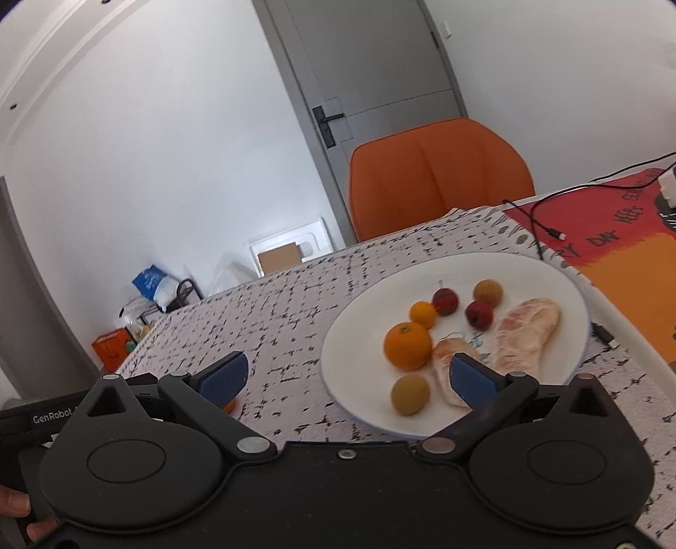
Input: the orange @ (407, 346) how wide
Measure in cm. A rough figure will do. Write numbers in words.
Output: Four centimetres
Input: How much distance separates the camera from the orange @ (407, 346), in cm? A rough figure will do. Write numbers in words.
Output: Twenty-two centimetres
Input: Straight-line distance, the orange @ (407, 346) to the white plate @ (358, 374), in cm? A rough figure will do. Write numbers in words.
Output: Four centimetres
